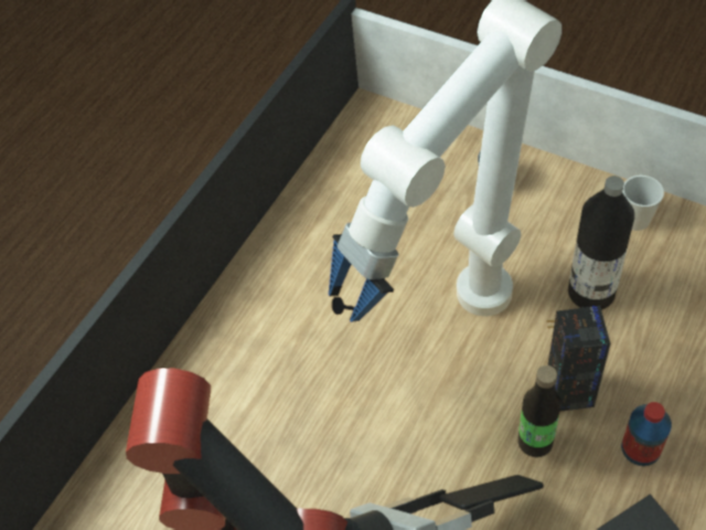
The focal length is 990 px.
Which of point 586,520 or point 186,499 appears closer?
point 186,499

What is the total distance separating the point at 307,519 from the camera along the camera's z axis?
129.2 cm

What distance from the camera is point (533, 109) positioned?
194.8 centimetres

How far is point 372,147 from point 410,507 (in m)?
0.549

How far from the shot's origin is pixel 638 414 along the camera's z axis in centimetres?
154.6

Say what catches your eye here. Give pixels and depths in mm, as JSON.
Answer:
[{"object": "bottle", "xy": [645, 434], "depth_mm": 1533}, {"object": "box", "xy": [579, 356], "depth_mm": 1528}]

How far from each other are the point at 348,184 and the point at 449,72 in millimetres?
306

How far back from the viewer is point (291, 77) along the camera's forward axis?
1872 millimetres

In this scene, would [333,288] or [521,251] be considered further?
[521,251]

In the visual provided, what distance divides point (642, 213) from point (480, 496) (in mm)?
664

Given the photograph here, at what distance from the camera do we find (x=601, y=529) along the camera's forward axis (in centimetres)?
152.9

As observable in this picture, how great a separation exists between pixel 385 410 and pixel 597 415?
36.3cm

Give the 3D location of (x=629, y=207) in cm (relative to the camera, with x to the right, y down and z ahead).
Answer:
(45.2, -9.5, 160.1)

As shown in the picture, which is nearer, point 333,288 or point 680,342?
point 333,288

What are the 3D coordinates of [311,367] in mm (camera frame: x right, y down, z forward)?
(-74, 183, 1771)

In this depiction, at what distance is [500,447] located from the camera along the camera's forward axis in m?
1.651

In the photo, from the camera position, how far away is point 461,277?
1.814 metres

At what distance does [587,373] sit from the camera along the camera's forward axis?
5.177 feet
